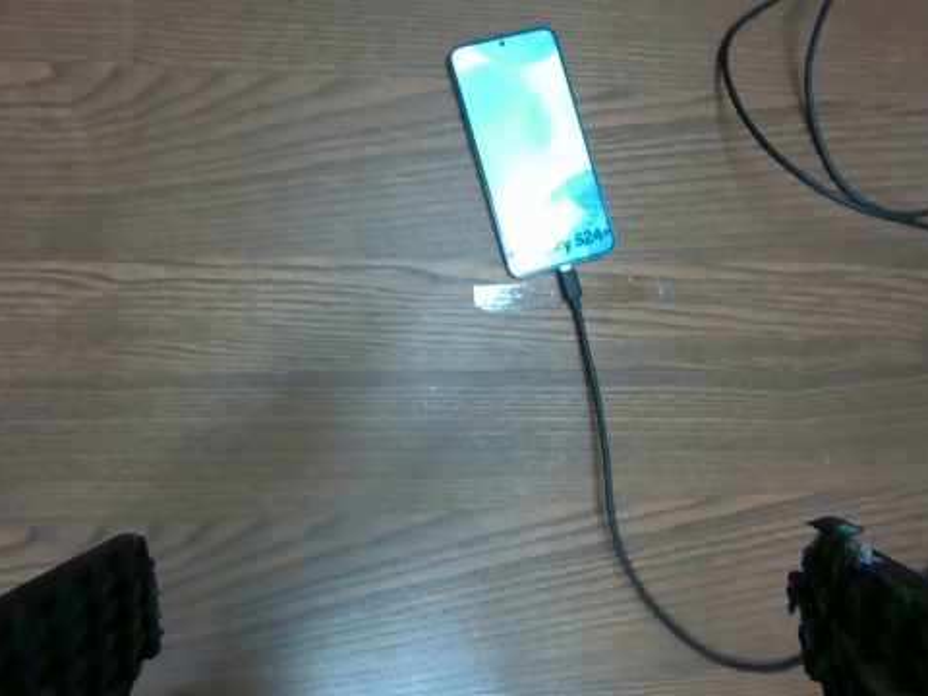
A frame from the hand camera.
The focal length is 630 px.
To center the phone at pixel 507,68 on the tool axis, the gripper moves 31 mm to the right and 56 mm up.
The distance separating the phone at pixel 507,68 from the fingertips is 387 mm.
